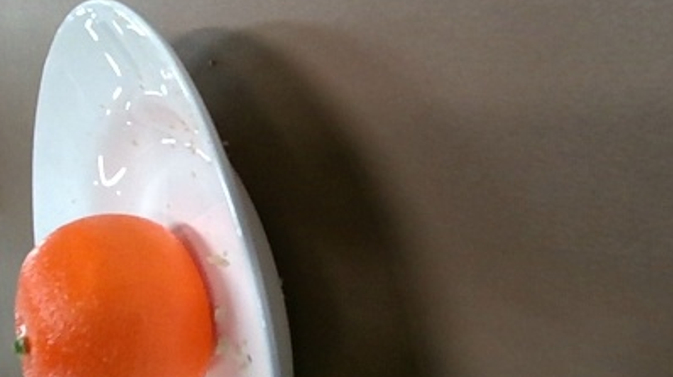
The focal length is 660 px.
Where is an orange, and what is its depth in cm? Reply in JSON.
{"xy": [115, 325], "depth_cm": 18.8}
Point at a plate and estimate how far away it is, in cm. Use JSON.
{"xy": [115, 115], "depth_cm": 23.5}
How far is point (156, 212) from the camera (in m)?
0.243
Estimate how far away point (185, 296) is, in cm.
20.2
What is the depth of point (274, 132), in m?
0.202
